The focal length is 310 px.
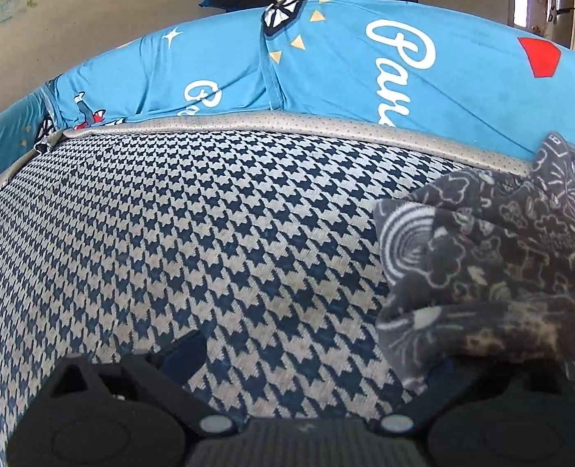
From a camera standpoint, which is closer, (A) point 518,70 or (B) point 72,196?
(A) point 518,70

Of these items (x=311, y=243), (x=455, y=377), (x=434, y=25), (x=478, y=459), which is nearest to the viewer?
(x=478, y=459)

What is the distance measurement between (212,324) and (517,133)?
1.199ft

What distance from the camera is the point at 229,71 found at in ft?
1.294

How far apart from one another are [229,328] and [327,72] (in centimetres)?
31.1

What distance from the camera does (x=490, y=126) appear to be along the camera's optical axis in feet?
0.915

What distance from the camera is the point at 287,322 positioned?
185mm

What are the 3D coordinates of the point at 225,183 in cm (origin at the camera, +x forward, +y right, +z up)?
(30.1, -6.2, 5.1)

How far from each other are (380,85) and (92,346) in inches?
15.16

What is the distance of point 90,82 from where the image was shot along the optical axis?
1.728 feet

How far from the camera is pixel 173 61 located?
42.4 centimetres

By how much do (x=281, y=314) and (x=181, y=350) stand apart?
9.1cm

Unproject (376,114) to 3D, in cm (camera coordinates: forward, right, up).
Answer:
(33.7, 10.4, 14.4)

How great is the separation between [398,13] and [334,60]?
102mm

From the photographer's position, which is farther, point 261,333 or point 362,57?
point 362,57

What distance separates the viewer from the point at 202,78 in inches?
16.51

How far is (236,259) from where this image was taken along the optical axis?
22.9 centimetres

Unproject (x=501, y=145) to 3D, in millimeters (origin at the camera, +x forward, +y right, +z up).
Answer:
(281, 244, 109)

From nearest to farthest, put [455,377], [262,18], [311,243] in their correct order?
[455,377]
[311,243]
[262,18]

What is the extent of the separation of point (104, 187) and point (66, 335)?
22.2 centimetres

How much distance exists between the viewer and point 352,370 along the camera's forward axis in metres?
0.156

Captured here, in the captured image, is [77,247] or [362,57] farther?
[362,57]

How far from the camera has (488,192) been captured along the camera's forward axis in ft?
0.673
